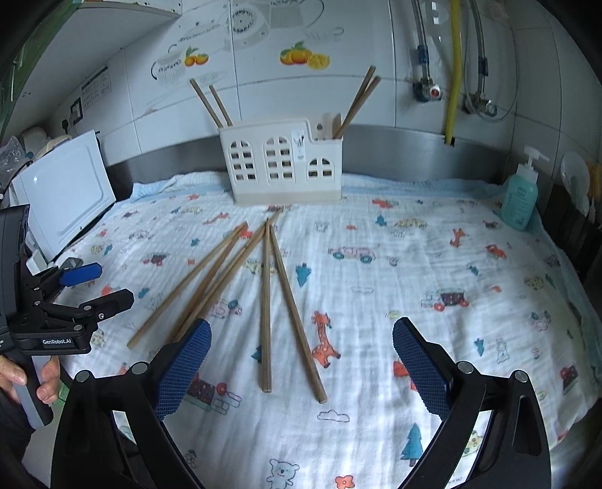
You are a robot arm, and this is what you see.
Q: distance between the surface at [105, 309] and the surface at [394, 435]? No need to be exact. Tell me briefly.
Around 24 centimeters.
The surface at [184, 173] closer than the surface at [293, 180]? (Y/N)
N
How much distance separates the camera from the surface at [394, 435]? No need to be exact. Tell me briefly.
Approximately 11 centimeters.
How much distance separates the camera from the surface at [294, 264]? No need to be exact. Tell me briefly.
Its depth is about 26 centimeters.
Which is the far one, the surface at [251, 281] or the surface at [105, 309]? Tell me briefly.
It's the surface at [251, 281].
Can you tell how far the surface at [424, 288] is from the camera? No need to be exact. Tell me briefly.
That's 22 centimeters.
